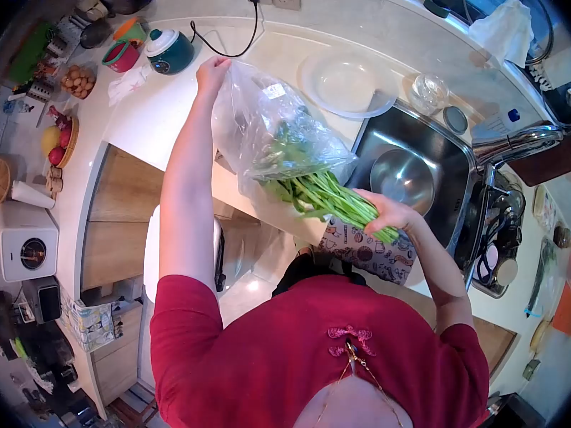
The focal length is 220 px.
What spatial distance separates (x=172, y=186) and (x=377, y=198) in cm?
35.5

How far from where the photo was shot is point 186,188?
0.880 feet

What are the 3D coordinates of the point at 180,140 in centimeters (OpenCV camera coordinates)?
(-16.3, -11.5, 30.0)

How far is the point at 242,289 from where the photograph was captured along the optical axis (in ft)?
4.345

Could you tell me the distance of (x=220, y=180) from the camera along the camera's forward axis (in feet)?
1.744

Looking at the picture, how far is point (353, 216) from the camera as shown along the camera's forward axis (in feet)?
1.327

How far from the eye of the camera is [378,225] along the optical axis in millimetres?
384

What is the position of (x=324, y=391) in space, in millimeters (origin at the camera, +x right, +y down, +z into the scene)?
(35, 159, 146)

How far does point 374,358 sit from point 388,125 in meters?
0.754

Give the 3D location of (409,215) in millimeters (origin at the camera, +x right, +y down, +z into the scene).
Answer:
(235, 3, 369)

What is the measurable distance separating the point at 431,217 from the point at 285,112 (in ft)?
1.903

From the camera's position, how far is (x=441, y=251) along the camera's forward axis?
0.328 metres

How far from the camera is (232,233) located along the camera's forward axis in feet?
4.546

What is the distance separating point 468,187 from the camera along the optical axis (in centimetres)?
51.1

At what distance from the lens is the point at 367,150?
0.712 meters

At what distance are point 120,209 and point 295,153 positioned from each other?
0.974m

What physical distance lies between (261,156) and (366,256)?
34.9cm
